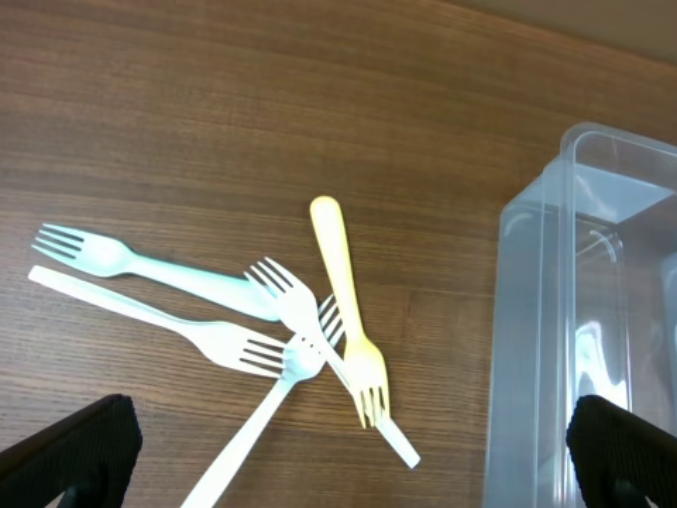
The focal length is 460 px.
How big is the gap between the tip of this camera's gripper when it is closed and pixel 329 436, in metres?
0.210

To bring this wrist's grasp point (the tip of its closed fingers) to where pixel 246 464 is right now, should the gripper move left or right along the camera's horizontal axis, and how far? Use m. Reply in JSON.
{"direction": "left", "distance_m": 0.058}

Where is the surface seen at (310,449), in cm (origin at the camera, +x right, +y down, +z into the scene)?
(-1.7, 12.2, 28.5)

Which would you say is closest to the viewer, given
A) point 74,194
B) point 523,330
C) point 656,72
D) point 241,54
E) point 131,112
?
point 523,330

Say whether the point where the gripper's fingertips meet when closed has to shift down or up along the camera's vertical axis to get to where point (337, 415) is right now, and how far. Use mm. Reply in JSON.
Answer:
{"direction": "down", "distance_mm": 70}

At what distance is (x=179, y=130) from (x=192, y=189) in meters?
0.048

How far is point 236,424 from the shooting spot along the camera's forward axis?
0.282 metres

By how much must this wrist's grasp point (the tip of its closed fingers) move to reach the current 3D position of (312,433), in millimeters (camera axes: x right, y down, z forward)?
(-19, 79, 192)

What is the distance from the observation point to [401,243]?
338 millimetres

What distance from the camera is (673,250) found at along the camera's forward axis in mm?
353

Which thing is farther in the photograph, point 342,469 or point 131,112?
point 131,112

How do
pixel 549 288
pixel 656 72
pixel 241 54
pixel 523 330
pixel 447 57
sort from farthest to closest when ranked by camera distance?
pixel 656 72 → pixel 447 57 → pixel 241 54 → pixel 523 330 → pixel 549 288

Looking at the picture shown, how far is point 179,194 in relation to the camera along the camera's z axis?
321 mm

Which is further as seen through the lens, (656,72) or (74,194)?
(656,72)

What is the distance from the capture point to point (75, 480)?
0.078 m

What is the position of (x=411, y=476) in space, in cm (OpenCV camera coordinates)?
(4.7, 14.2, 29.0)

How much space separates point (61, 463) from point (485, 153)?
1.200 ft

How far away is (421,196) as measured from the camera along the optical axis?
0.353m

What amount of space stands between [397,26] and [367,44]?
3.7 centimetres

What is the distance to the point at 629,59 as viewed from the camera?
1.456 feet

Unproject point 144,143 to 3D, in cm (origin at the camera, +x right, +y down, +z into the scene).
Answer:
(-13.7, -7.8, 32.9)

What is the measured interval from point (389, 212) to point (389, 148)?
0.055m

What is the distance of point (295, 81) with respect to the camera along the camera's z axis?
14.44 inches

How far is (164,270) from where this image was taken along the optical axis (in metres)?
0.295

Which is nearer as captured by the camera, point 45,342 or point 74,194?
point 45,342

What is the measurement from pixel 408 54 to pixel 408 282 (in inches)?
8.09
